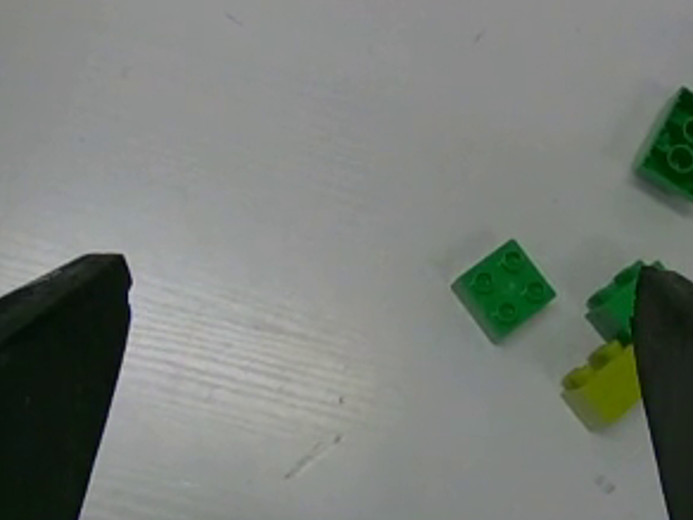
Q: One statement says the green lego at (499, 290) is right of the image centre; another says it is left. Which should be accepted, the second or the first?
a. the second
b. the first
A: b. the first
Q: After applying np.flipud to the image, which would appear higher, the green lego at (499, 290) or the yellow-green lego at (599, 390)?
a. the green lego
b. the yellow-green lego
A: b. the yellow-green lego
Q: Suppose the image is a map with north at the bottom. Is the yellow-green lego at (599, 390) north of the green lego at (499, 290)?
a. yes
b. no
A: a. yes
